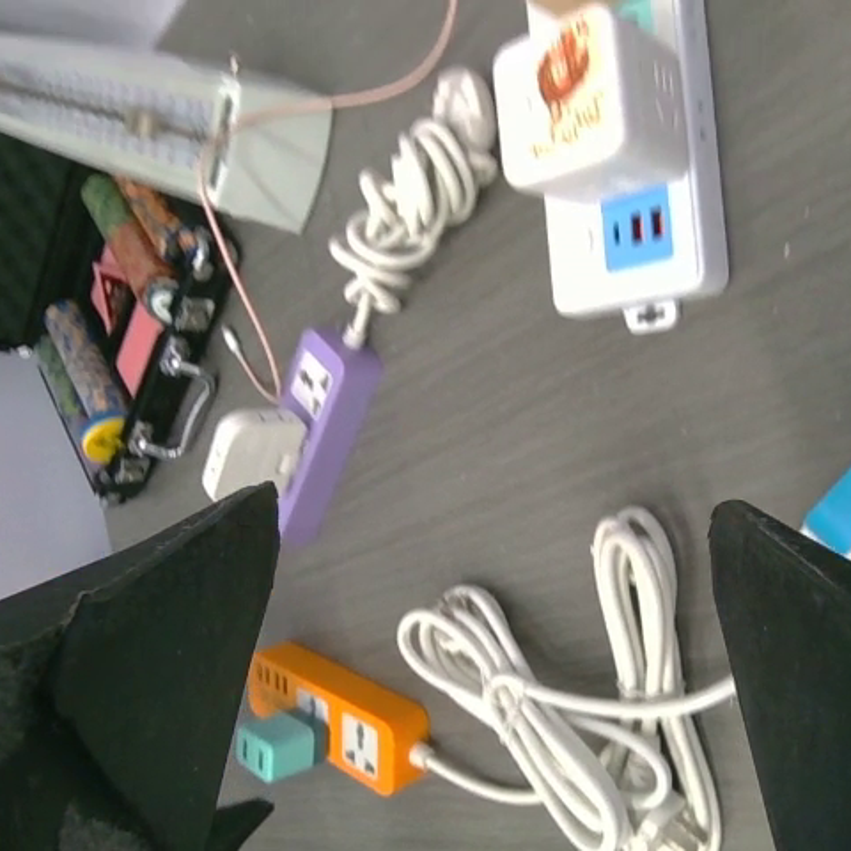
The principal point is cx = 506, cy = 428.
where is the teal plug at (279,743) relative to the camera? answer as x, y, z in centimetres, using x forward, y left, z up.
(47.8, 14.2, -19.8)
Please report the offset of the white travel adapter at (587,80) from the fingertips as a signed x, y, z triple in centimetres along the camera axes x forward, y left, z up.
(12.8, -3.3, 14.3)
